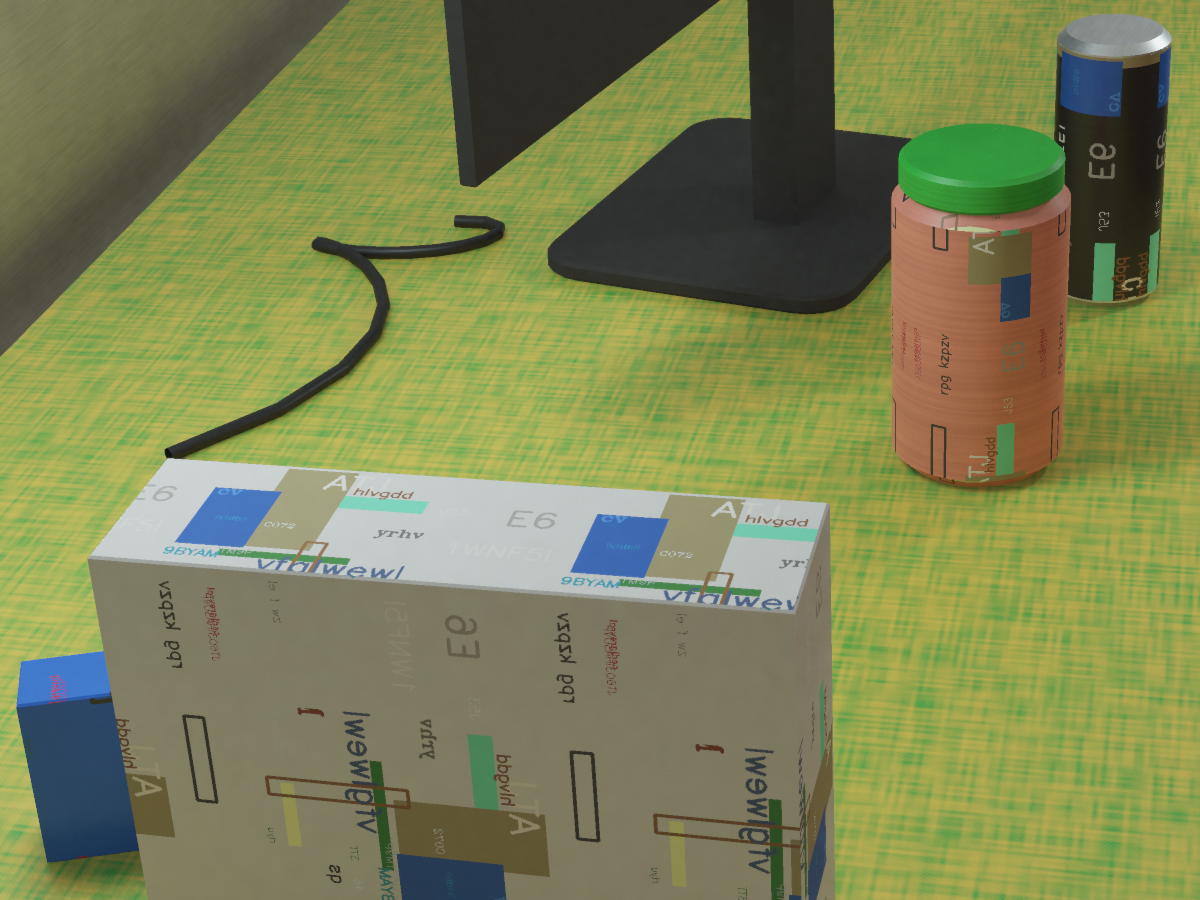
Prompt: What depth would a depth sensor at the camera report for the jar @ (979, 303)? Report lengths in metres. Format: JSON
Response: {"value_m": 1.02}

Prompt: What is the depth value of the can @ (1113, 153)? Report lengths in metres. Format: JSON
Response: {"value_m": 1.18}

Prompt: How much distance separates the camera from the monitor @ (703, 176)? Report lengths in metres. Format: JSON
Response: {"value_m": 1.37}

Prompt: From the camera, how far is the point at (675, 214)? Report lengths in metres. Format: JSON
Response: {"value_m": 1.33}

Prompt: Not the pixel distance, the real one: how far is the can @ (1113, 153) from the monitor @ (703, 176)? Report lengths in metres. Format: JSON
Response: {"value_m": 0.27}

